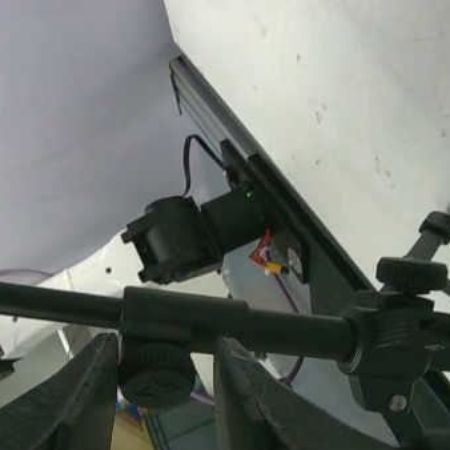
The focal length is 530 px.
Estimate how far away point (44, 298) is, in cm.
15.7
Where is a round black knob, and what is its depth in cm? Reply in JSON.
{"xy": [409, 276], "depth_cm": 17.7}
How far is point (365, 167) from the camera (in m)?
0.33
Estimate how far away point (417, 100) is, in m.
0.25
